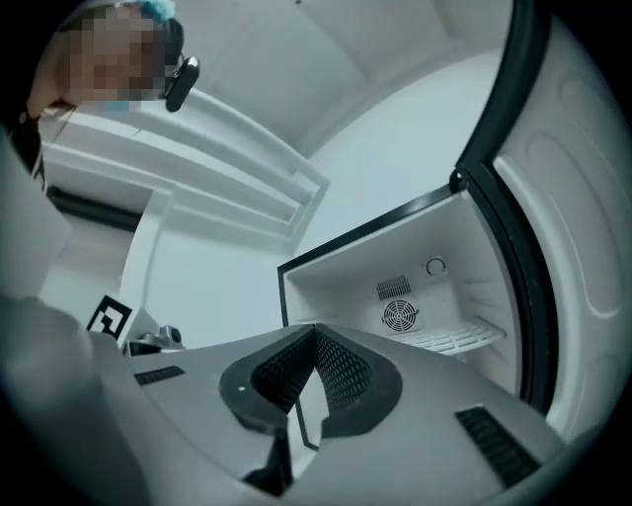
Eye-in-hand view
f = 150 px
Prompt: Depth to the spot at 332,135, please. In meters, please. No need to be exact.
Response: Depth: 1.23 m.

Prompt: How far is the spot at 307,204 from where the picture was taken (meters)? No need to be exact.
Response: Estimated at 1.21 m.

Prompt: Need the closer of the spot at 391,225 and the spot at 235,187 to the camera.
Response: The spot at 391,225.

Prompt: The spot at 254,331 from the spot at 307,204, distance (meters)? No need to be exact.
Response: approx 1.01 m

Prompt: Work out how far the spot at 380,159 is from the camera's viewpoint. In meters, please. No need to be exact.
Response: The spot at 380,159 sits about 0.82 m away.

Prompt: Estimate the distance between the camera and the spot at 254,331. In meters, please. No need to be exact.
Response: Depth: 0.74 m.

